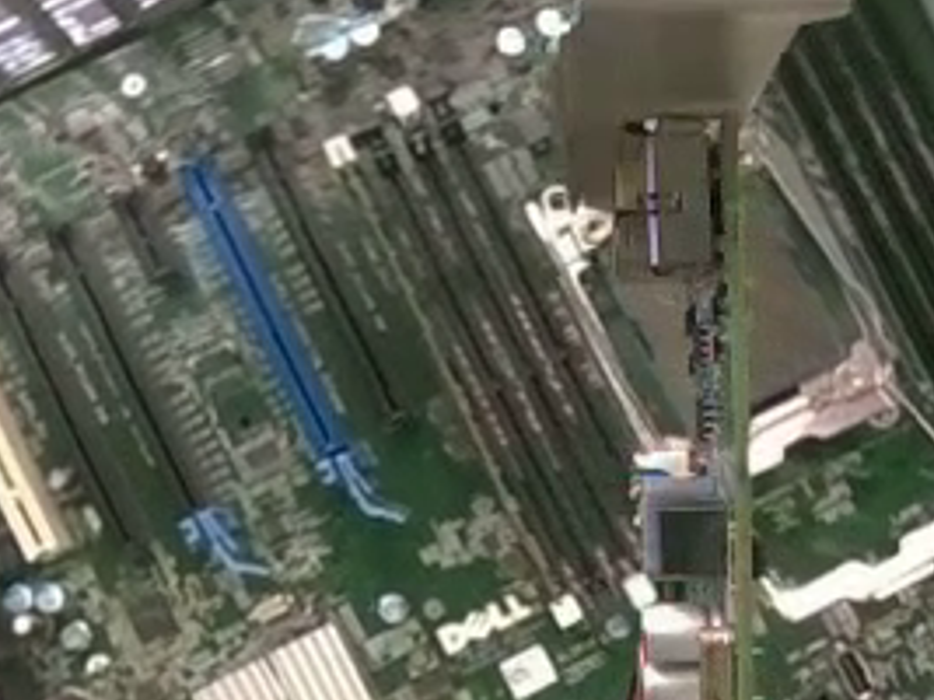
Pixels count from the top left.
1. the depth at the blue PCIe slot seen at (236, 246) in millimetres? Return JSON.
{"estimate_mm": 383}
